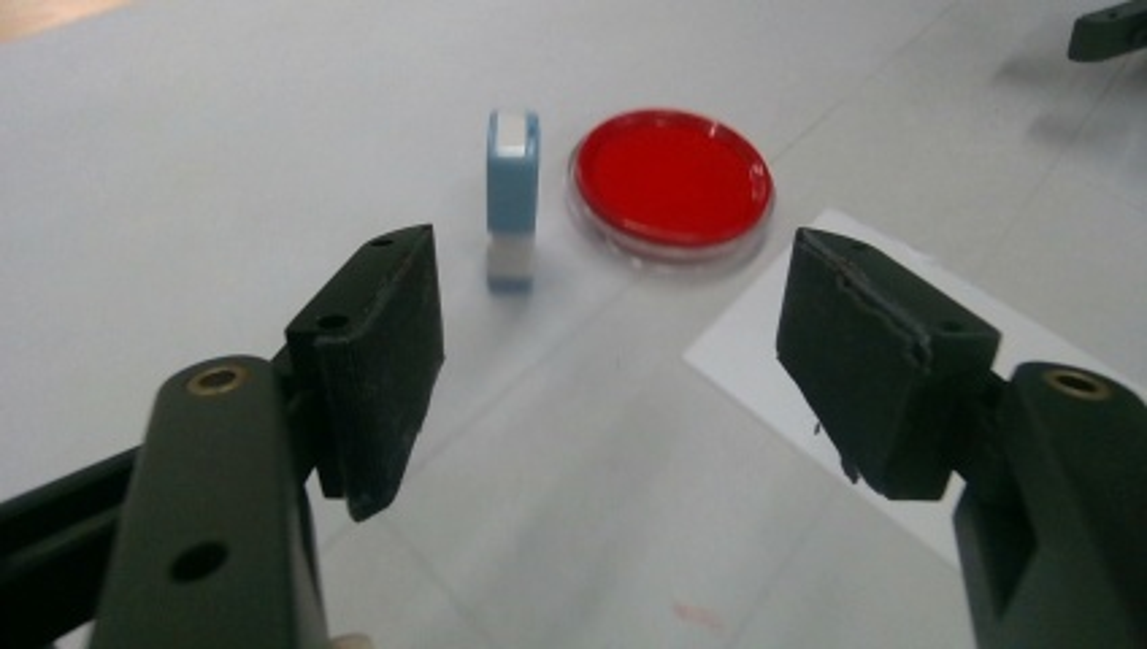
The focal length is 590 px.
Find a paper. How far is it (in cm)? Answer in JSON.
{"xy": [731, 352], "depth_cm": 19.6}
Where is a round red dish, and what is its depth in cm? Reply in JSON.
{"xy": [672, 174], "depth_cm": 22.7}
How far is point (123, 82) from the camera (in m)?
0.255
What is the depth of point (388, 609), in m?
0.147
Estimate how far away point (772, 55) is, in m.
0.302
